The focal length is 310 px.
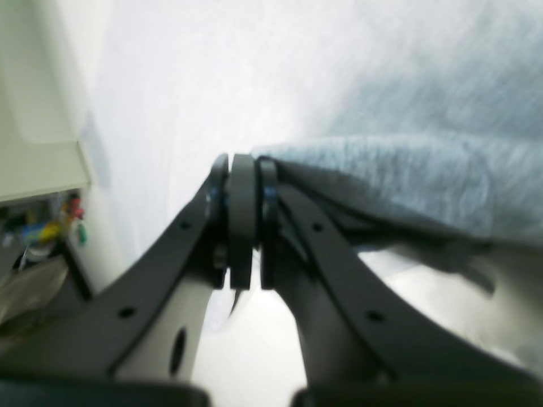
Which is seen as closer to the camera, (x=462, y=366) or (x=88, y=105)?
(x=462, y=366)

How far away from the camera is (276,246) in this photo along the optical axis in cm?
9.3

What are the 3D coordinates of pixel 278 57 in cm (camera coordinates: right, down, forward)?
(0.4, -10.1, 21.5)

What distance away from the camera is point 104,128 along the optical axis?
20.03 inches

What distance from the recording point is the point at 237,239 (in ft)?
0.297

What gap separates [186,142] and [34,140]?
1.584ft

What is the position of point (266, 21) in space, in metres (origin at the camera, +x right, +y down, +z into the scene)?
(-0.004, -0.126, 0.215)

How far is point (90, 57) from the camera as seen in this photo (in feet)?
1.582

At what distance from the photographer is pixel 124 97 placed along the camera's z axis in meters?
0.421

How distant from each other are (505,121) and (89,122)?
62.4 centimetres

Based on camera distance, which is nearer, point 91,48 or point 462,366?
point 462,366

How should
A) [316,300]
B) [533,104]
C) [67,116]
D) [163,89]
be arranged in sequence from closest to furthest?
[316,300] < [533,104] < [163,89] < [67,116]

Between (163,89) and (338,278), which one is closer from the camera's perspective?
(338,278)

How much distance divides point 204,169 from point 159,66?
0.128 metres

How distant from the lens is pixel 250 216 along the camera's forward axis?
9.1 cm

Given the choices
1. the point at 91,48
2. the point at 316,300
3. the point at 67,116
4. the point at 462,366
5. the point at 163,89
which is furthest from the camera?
the point at 67,116

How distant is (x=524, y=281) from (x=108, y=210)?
639mm

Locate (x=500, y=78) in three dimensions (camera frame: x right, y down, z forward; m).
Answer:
(0.095, -0.052, 0.135)

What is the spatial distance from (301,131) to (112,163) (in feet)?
1.378

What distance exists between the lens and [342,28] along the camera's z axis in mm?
179

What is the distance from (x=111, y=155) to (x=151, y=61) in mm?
232

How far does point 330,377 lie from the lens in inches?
2.69

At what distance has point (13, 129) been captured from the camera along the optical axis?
57.9 cm
